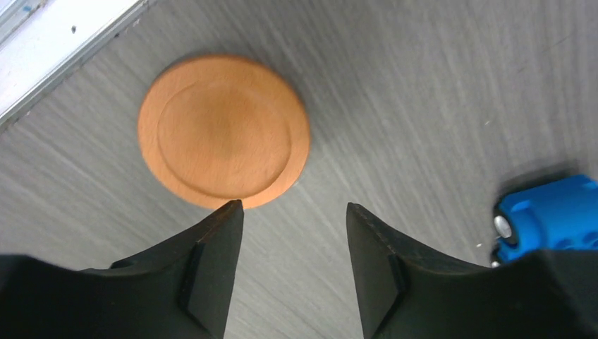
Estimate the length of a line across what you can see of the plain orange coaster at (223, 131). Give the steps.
Real size ≈ 8.8 cm
Edge pixels: (137, 131), (309, 131)
Apparent size = 309 - 137 = 172 px
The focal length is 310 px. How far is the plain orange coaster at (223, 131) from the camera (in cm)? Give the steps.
Depth = focal length × real size / apparent size = 310 × 8.8 / 172 = 15.9 cm
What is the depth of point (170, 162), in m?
0.165
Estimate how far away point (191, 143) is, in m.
0.161
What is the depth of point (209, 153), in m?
0.165
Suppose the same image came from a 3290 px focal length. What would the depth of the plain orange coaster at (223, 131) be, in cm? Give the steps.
Depth = focal length × real size / apparent size = 3290 × 8.8 / 172 = 168.3 cm
